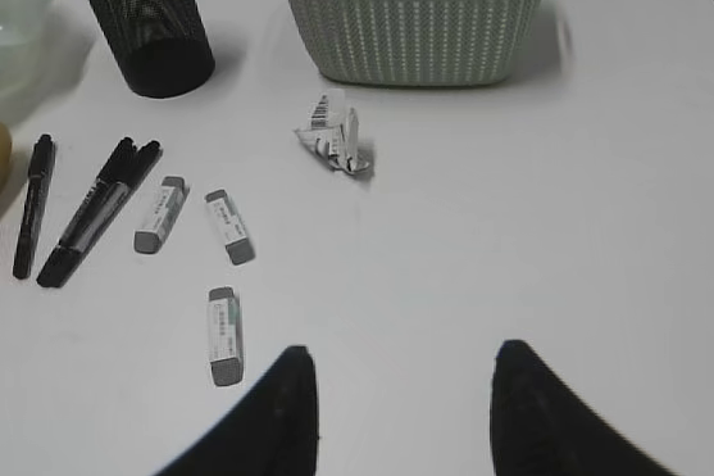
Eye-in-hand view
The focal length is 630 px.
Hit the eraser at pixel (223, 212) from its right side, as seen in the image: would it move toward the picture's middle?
no
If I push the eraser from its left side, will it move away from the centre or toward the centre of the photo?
toward the centre
